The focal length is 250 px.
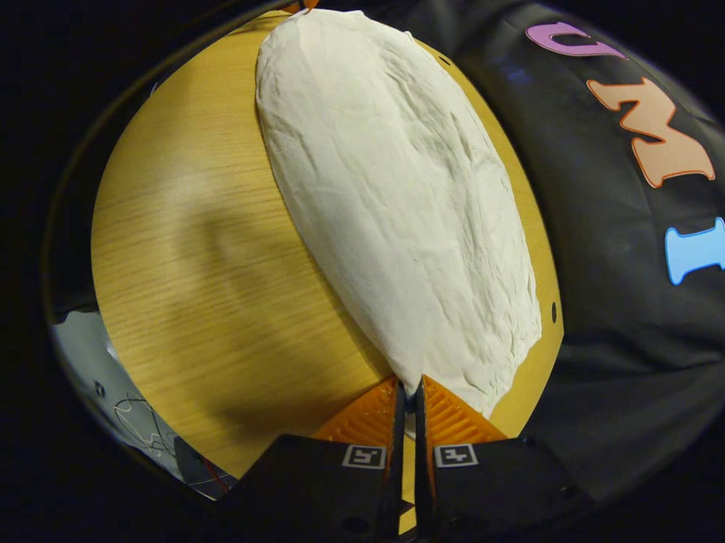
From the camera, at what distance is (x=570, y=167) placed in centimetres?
40.3

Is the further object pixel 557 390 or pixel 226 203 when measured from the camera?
pixel 557 390

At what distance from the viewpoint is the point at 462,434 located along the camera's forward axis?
6.8 cm

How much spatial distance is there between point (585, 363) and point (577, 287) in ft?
1.08

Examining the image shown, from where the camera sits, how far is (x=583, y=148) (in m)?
0.35

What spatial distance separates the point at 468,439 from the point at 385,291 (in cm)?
9.4

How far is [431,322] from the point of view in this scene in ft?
0.50

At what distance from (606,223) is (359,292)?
67.3 centimetres

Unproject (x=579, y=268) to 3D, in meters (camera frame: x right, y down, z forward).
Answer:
(0.585, -0.013, 0.471)

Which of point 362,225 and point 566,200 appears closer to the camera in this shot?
point 362,225

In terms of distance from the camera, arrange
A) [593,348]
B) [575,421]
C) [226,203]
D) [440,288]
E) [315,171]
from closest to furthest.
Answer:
[226,203] → [315,171] → [440,288] → [575,421] → [593,348]

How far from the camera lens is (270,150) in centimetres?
10.9

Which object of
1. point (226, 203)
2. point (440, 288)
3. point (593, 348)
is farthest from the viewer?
point (593, 348)

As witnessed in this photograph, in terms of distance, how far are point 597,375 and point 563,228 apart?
1.976 feet

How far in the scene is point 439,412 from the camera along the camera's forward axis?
0.09m

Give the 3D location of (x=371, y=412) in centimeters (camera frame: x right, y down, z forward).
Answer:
(0.1, 7.1, 9.2)

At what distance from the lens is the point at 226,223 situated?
95mm

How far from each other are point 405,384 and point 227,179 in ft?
0.50

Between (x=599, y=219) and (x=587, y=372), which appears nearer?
(x=599, y=219)

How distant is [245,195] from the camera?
0.10 meters

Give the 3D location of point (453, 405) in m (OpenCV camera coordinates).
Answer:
(0.040, 0.073, 0.093)

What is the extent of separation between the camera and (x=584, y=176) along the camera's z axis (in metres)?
0.38

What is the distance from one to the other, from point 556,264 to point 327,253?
69.1 centimetres
